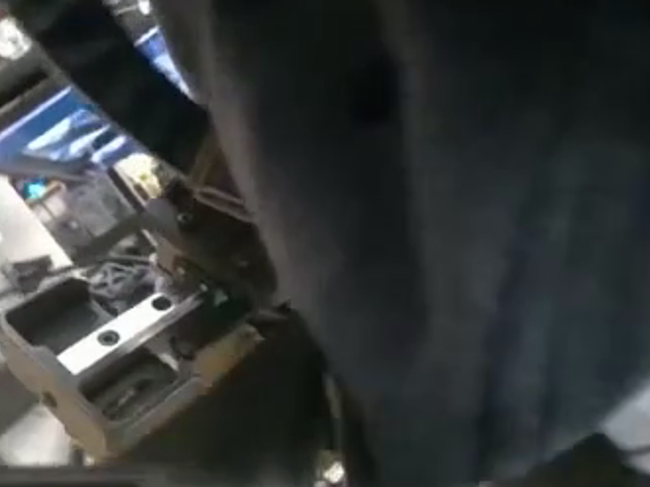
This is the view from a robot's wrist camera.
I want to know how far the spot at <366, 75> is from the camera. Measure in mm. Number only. 64
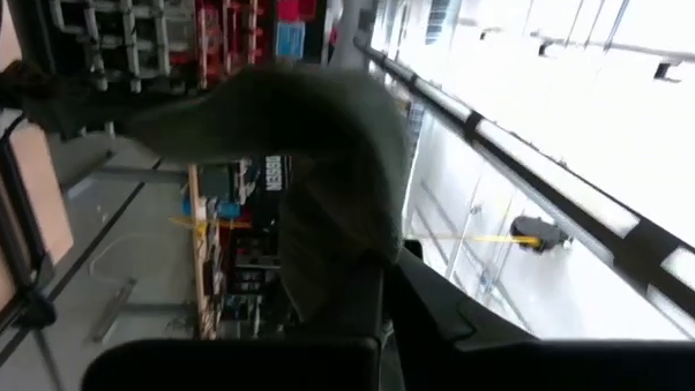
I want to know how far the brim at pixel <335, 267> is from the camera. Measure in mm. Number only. 111
